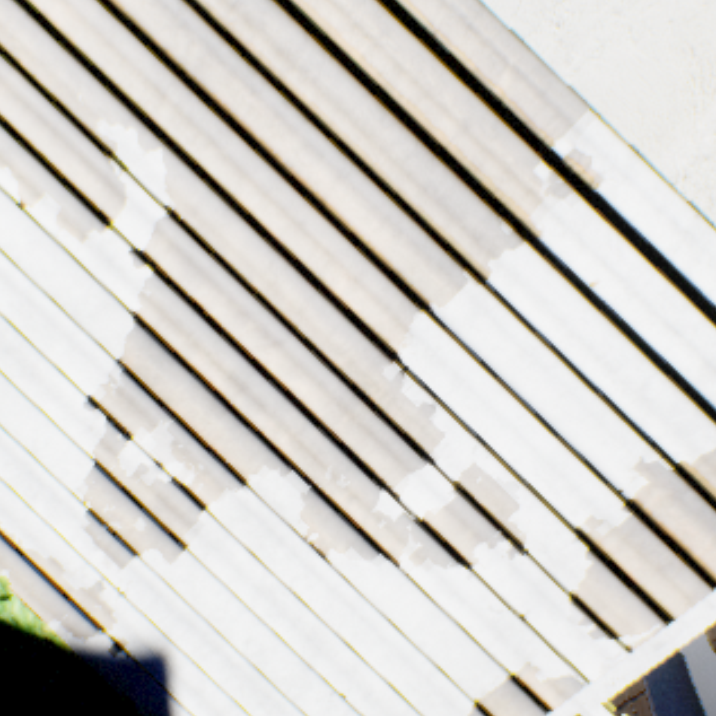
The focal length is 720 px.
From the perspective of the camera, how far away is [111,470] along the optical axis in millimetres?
3438

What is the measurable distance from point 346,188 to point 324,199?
10 cm

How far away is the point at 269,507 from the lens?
327 centimetres

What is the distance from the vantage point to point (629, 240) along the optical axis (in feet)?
9.06

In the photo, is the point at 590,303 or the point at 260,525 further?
the point at 260,525

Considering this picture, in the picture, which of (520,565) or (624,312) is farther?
(520,565)

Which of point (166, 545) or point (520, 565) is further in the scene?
point (166, 545)

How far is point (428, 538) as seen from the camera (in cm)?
311

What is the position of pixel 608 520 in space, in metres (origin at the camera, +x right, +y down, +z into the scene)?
(1.03, 0.68, 2.92)

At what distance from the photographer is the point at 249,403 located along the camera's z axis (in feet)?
10.6

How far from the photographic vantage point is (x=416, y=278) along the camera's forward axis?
297 centimetres

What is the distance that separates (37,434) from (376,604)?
1.83 m

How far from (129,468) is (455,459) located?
155 centimetres

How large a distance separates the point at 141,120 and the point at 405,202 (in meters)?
1.17

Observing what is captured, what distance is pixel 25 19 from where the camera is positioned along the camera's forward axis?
3.20 meters

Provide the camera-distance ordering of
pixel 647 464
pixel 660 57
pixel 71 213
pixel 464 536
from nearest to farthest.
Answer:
pixel 660 57 → pixel 647 464 → pixel 464 536 → pixel 71 213

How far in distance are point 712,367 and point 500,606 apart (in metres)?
1.32

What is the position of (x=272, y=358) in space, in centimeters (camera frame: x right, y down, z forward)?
(-37, 2, 316)

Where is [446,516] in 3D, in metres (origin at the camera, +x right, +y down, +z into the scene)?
(0.38, 0.70, 3.08)

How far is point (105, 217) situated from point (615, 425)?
2.34 meters

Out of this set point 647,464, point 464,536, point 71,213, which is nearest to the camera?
point 647,464

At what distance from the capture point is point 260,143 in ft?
9.97

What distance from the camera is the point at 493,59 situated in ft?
9.15
